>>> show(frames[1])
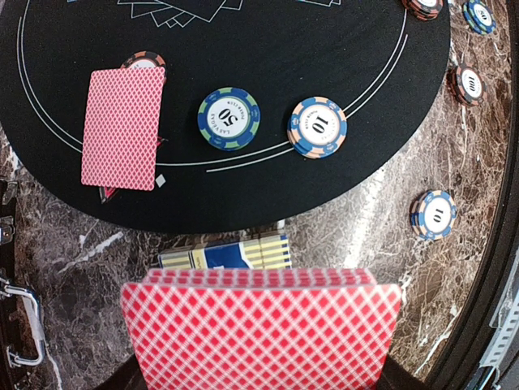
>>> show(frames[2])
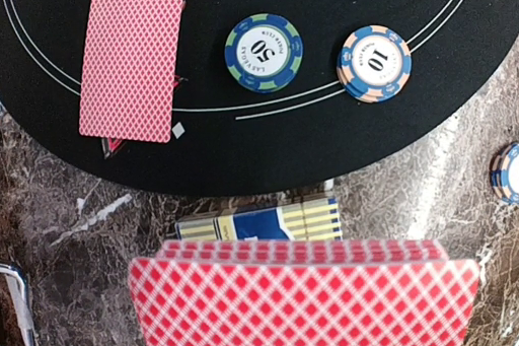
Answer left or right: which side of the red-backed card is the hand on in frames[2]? Right.
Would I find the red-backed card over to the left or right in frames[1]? Left.
